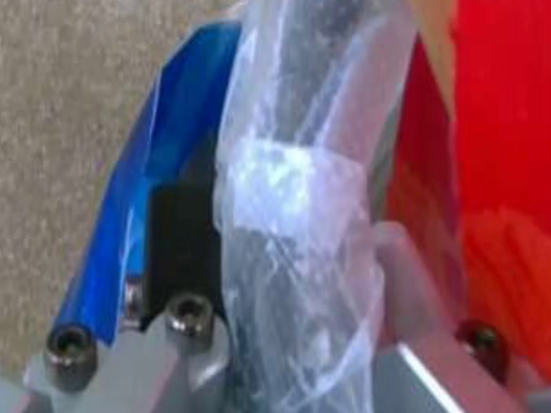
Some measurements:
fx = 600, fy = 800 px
**Question:** Which one's further back, pixel (15, 112) or pixel (209, 350)?
**Answer:** pixel (15, 112)

**Question:** How far apart, point to point, are pixel (183, 305) and pixel (51, 11)? Use centimeters.
**Answer:** 36.6 centimeters

**Question:** Distance of pixel (51, 11) from the lens? Use centimeters.
**Answer:** 41.1 centimeters

**Question:** which of pixel (174, 406) and pixel (202, 206) does the camera see from farther away
**Answer:** pixel (202, 206)

**Question:** Does the camera see pixel (60, 115) from a shorter distance than pixel (183, 305)?
**Answer:** nope

